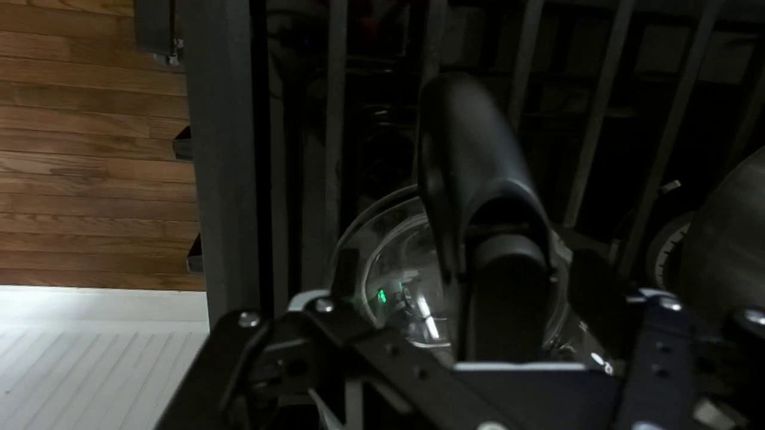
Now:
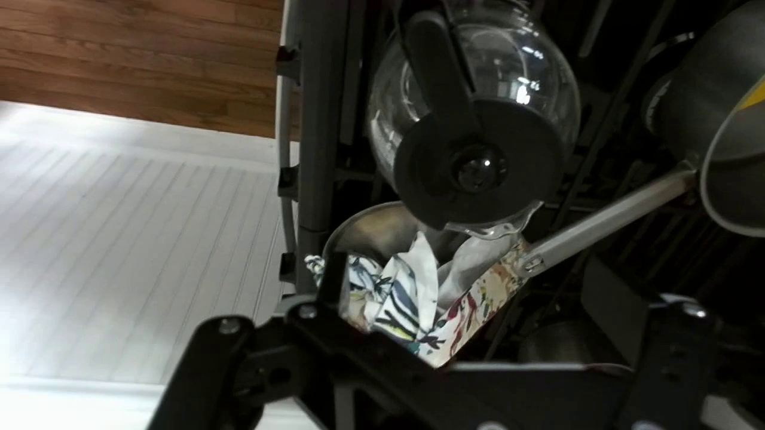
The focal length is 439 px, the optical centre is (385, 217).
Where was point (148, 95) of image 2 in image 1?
[102, 262]
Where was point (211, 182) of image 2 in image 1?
[166, 354]
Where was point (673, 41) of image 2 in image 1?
[664, 190]
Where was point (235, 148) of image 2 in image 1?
[197, 309]
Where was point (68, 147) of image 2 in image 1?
[3, 330]
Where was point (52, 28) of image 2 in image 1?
[2, 204]
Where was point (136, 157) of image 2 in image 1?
[82, 333]
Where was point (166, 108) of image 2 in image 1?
[122, 273]
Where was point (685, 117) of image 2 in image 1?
[721, 295]
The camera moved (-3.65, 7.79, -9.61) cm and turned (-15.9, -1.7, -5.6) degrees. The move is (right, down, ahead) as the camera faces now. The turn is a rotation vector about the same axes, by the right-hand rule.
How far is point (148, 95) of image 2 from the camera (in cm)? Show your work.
Match in image 1: (102, 262)
Lens distortion: small
Corrected for the turn = (102, 262) rotated by (15.9, 1.7, 5.6) degrees = (118, 112)
Parallax in x = 118 - 148 = -30 px
Pixels from centre = 118 - 385 = -267 px
Depth = (focal length * move right - pixels from centre * move ahead) / parallax = (439 * (-3.65) - (-267) * (-9.61)) / (-30) = (-1602.35 - 2565.87) / (-30) = -4168.22 / (-30) = 138.9 cm
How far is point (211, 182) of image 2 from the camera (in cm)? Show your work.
Match in image 1: (166, 354)
Lens distortion: small
Corrected for the turn = (166, 354) rotated by (15.9, 1.7, 5.6) degrees = (184, 207)
Parallax in x = 184 - 211 = -27 px
Pixels from centre = 184 - 385 = -201 px
Depth = (focal length * move right - pixels from centre * move ahead) / parallax = (439 * (-3.65) - (-201) * (-9.61)) / (-27) = (-1602.35 - 1931.61) / (-27) = -3533.96 / (-27) = 130.9 cm
